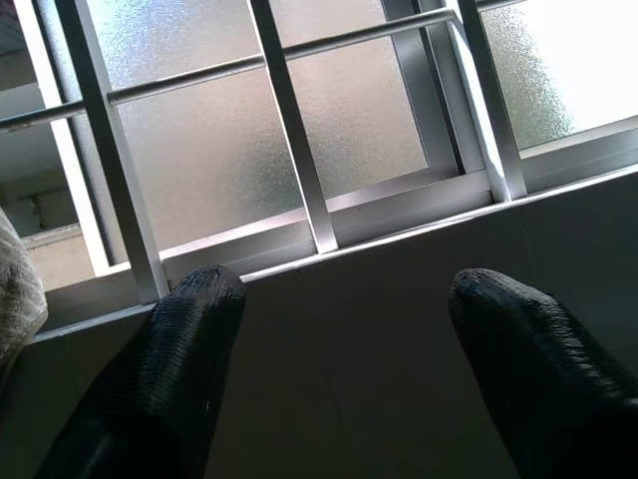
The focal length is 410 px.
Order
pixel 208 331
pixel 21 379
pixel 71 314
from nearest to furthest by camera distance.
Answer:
pixel 208 331 → pixel 21 379 → pixel 71 314

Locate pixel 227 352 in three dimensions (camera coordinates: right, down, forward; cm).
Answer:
(-2.0, 2.5, 8.8)

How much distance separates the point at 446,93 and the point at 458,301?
431 millimetres

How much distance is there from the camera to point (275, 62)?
0.421 meters

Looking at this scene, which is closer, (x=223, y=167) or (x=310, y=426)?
(x=310, y=426)

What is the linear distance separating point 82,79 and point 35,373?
10.68 inches

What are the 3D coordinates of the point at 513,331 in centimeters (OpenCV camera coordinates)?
(3.5, 1.7, 7.4)

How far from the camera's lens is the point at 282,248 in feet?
1.442

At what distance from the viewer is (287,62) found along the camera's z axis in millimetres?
493

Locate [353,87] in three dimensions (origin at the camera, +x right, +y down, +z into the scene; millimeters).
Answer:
(38, -185, 497)

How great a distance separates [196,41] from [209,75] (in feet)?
0.373

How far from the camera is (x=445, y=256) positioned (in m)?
0.364

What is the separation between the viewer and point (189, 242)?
489 mm

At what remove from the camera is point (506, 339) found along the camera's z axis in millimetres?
77

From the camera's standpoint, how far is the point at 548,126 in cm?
50.9

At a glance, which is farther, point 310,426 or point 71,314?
point 71,314

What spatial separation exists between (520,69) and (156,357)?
0.569m

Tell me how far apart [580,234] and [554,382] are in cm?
36.9

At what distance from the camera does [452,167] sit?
486 mm

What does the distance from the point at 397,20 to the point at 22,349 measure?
485 millimetres

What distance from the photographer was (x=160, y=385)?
59 mm

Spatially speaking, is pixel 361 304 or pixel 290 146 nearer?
pixel 361 304

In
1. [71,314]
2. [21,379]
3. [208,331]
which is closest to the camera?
[208,331]
